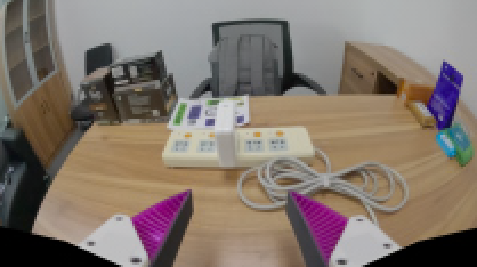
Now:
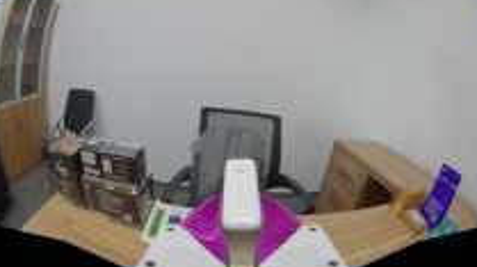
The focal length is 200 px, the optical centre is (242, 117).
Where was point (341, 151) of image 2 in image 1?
[352, 52]
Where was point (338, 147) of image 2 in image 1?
[349, 48]
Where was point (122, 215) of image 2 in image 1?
[150, 112]
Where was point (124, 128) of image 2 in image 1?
hidden
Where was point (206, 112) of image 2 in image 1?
[217, 27]
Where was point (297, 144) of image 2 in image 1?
[312, 50]
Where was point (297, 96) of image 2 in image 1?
[305, 4]
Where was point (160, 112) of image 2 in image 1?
[176, 41]
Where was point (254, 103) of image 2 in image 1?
[263, 15]
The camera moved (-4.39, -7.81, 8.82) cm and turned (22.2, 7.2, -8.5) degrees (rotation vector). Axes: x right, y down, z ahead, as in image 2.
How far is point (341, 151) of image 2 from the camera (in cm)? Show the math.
In image 1: (352, 52)
Lens distortion: too large to triangulate
Estimated depth ≈ 110.1 cm
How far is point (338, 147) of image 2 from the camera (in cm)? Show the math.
In image 1: (349, 48)
Lens distortion: too large to triangulate
Estimated depth ≈ 113.5 cm
